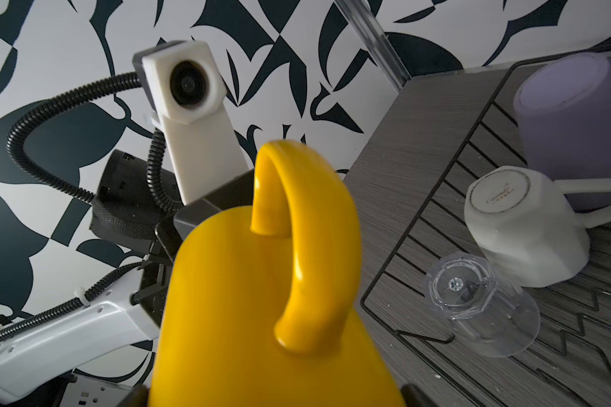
In a horizontally flipped print of this photo, which half, right or left, should you tell a friend to check for the lilac tumbler?
Options: left | right
=> left
Camera's-eye view: which sideways move, right or left, would risk hitting the lilac tumbler?
Options: left | right
=> right
In photo terms, if a rope tied to the white mug is pulled leftwards, does the white mug move toward the centre or away from the centre?
Options: away from the centre | toward the centre
=> toward the centre
